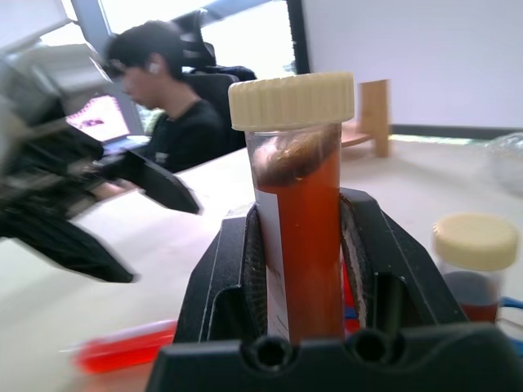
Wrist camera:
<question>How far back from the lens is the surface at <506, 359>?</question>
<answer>Approximately 48 mm</answer>
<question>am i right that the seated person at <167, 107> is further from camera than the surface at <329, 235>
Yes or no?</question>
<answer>Yes</answer>
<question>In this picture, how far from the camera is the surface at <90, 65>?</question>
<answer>Approximately 172 mm</answer>
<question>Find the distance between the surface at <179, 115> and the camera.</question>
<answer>Approximately 1006 mm</answer>
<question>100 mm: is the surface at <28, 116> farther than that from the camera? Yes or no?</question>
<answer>Yes</answer>
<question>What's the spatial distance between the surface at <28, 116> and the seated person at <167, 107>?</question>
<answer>Approximately 919 mm</answer>
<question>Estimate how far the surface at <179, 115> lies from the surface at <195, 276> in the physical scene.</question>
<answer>Approximately 1000 mm</answer>
